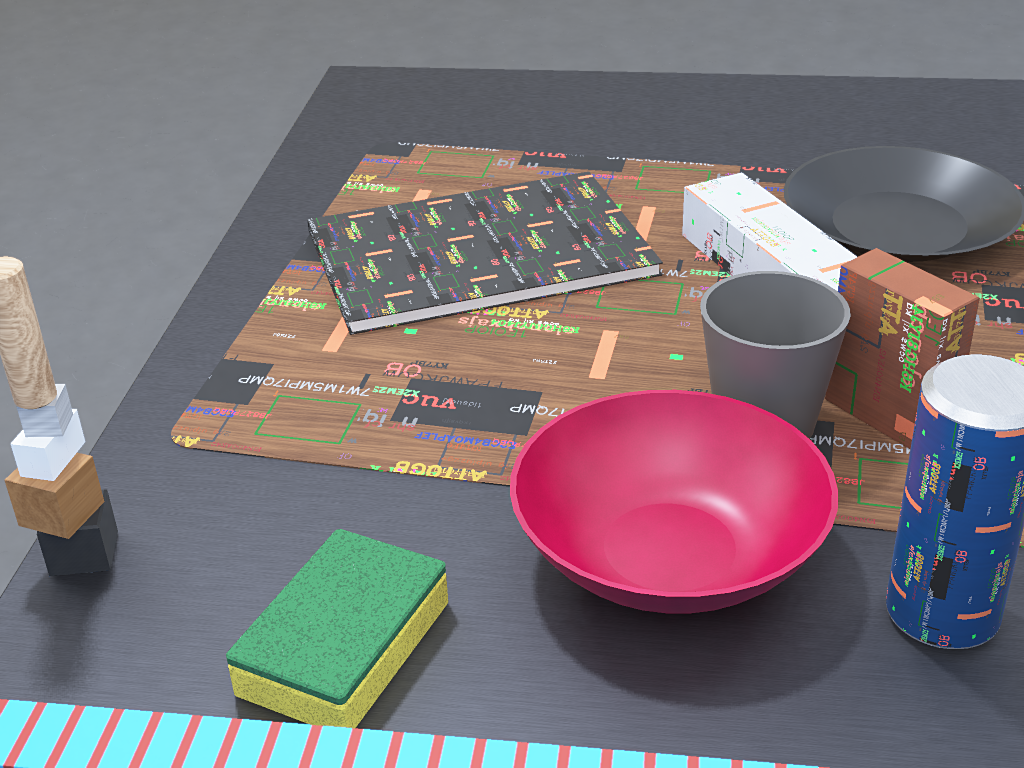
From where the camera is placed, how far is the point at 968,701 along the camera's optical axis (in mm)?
616

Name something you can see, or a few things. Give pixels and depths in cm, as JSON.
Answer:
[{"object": "box", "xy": [895, 339], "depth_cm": 74.0}, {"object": "can", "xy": [960, 504], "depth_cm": 59.0}]

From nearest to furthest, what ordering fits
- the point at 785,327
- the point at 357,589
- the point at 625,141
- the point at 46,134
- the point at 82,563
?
the point at 357,589 < the point at 82,563 < the point at 785,327 < the point at 625,141 < the point at 46,134

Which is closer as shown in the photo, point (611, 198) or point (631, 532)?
point (631, 532)

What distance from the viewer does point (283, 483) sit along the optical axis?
2.491 feet

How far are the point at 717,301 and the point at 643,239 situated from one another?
188mm

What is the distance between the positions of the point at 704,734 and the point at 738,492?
15.5 centimetres

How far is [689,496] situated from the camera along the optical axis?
2.394ft

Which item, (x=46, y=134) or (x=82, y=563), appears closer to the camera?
(x=82, y=563)

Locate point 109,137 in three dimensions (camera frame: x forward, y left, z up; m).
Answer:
(2.758, 0.801, 0.490)

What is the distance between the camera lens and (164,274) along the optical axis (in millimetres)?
2303

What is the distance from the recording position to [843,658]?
0.640m

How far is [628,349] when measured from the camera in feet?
2.804

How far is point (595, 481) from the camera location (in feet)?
2.391

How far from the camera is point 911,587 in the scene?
0.631 metres

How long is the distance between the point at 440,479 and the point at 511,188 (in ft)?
1.070

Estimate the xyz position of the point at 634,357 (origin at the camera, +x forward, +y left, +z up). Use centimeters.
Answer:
(84.7, -7.5, 1.6)

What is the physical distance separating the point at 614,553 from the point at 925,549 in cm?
15.6
